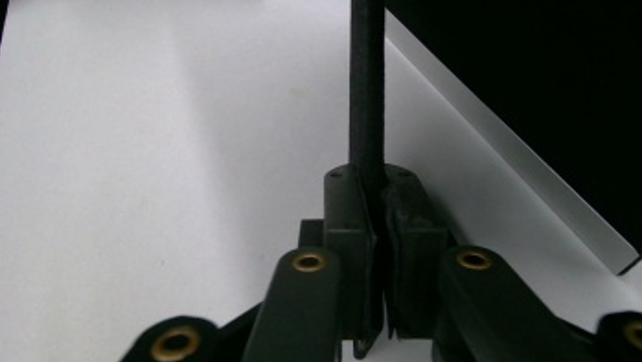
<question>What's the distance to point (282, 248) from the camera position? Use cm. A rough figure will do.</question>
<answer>16 centimeters</answer>
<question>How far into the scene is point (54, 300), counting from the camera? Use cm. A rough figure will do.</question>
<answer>16 centimeters</answer>
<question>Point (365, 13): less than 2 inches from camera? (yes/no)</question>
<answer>no</answer>
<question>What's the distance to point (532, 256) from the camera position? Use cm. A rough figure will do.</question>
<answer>14 centimeters</answer>
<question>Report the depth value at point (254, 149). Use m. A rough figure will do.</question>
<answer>0.19 meters</answer>
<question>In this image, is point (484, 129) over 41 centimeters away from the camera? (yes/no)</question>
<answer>no</answer>
